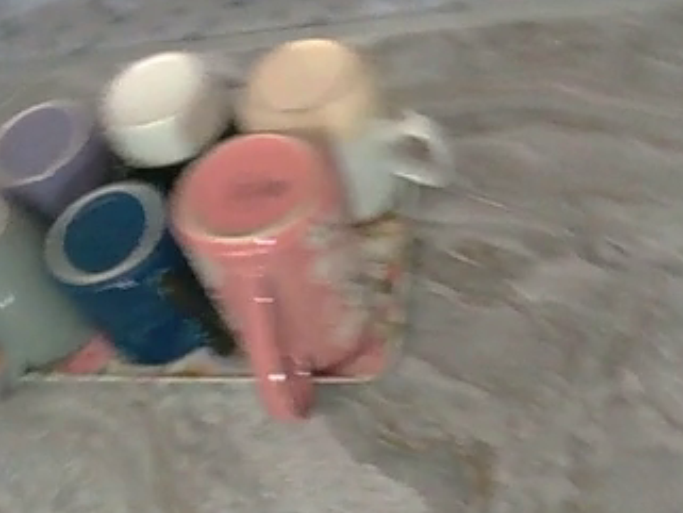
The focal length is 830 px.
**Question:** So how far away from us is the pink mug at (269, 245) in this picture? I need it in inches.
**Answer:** 15.6 inches

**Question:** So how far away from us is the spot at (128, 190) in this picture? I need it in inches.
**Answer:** 19.1 inches

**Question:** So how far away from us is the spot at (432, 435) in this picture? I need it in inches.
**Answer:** 17.8 inches

